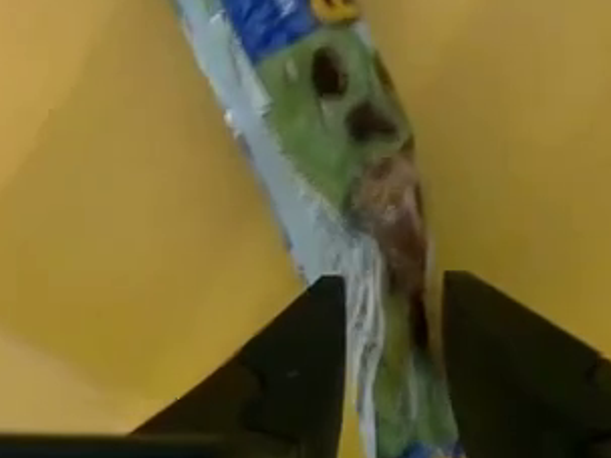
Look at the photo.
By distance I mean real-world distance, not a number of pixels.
Measured point to point, pixel (357, 1) and pixel (75, 315) are 92 mm apart.
The nearer to the camera, of pixel (359, 210) and pixel (75, 315), is pixel (359, 210).
distance from pixel (359, 210) to pixel (95, 190) is roughly 62 mm
